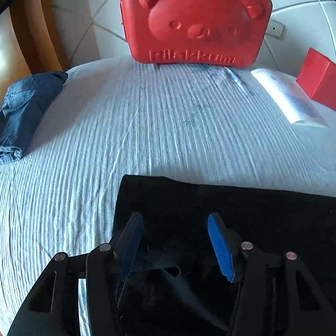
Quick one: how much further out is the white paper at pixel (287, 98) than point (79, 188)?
7.1 centimetres
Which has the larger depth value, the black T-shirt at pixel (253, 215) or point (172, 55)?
Point (172, 55)
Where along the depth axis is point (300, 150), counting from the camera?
20.2 centimetres
